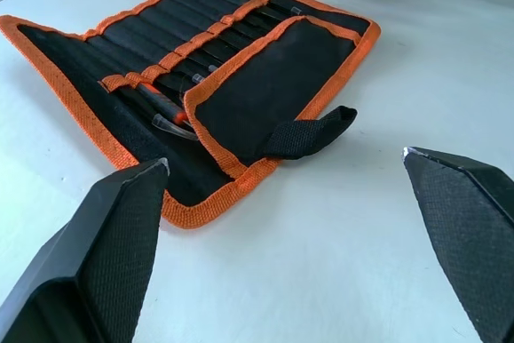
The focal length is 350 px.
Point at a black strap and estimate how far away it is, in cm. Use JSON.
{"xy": [295, 139], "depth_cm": 19.2}
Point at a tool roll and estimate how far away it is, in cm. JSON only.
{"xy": [214, 77], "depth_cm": 22.2}
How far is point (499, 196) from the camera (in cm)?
6.6
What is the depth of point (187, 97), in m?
0.205
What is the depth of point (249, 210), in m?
0.174
